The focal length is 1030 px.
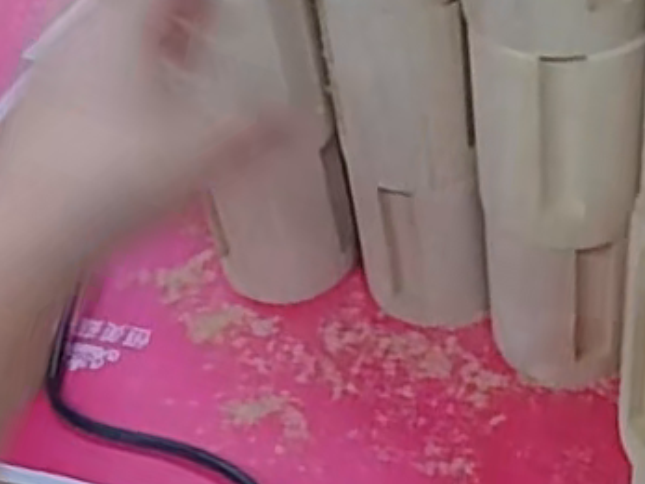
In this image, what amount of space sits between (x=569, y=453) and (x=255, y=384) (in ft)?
0.547

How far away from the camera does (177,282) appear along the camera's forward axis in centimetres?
61.2

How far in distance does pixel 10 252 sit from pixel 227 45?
0.205 metres

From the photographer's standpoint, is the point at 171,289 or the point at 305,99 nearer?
the point at 305,99

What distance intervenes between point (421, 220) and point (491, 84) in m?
0.110

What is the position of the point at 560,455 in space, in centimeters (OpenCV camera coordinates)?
(11.3, 10.2, 48.2)

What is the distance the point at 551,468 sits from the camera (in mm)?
477

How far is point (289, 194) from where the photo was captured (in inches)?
21.23

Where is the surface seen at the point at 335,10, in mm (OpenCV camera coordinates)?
(6, -100, 449)

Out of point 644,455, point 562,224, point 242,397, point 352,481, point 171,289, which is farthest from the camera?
point 171,289

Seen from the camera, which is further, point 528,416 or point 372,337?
point 372,337

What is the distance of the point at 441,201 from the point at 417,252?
0.136 feet

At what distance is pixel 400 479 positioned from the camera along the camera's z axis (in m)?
0.488

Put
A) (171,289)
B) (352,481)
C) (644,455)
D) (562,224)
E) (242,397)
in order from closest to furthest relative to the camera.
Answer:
(644,455) → (562,224) → (352,481) → (242,397) → (171,289)

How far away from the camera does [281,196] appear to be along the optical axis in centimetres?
53.8

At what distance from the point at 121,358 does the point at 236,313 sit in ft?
0.213

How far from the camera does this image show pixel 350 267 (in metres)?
0.589

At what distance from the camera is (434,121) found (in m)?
0.463

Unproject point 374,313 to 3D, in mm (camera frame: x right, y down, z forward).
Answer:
(29, 40, 575)

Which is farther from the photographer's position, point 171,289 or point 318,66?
point 171,289

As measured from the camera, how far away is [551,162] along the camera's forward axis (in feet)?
1.377

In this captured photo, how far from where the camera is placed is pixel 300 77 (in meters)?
0.491

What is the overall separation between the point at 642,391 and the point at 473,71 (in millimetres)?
156
